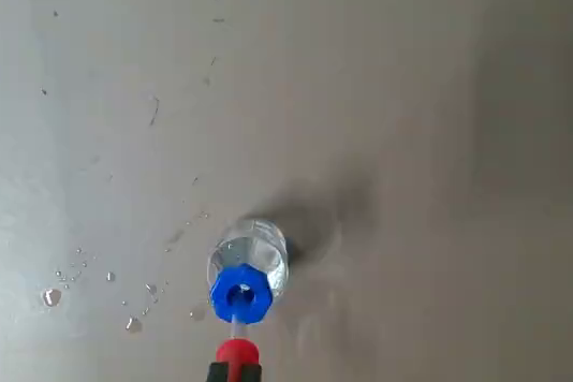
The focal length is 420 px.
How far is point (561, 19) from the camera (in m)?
0.30
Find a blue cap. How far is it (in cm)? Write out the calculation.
Location: (240, 291)
Edges: (210, 294), (270, 294)
Size in the image = 270 - 210 = 60 px
Physical size ≈ 3.5 cm
Distance = focal length · physical size / size in the image = 420 · 3.5 / 60 = 24.5 cm
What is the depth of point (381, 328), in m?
0.36
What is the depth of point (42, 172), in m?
0.33
